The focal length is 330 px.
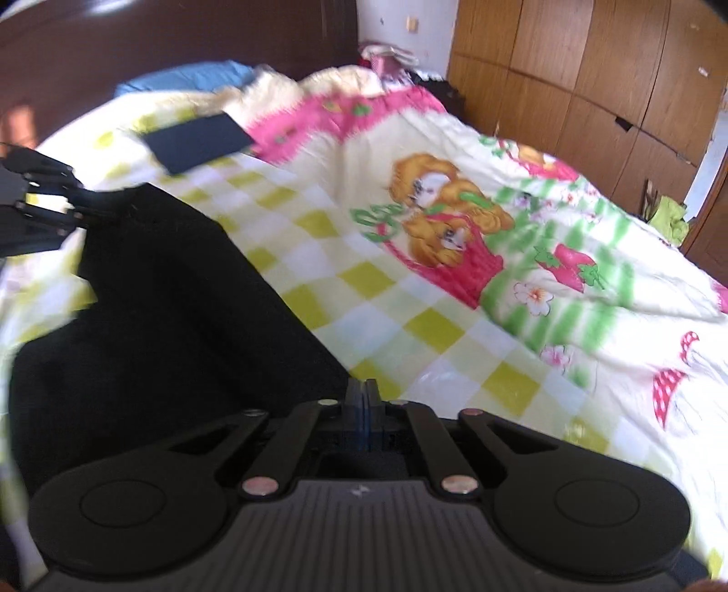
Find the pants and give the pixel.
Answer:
(173, 310)

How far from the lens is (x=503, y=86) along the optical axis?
1.585 metres

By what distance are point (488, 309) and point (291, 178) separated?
381 millimetres

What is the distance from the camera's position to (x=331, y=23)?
94.1cm

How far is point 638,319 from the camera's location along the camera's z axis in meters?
0.383

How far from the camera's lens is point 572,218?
0.598 metres

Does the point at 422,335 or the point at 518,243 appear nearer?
the point at 422,335

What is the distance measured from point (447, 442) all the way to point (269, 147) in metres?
0.732

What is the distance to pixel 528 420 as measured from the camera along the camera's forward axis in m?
0.296

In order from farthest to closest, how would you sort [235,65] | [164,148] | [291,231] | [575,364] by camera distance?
[235,65]
[164,148]
[291,231]
[575,364]

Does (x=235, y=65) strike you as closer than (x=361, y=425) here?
No

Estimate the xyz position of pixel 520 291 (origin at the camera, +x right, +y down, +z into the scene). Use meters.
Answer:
(0.209, -0.018, 0.403)

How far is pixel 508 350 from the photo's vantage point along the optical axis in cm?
35.5

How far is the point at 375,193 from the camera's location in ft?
1.948

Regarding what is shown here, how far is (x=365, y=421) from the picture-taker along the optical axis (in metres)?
0.098

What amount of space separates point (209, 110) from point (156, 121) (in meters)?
0.141

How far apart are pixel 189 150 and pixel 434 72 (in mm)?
1328

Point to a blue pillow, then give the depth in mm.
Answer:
(182,78), 602 mm

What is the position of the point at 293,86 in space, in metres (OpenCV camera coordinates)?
(-0.178, -0.595, 0.770)
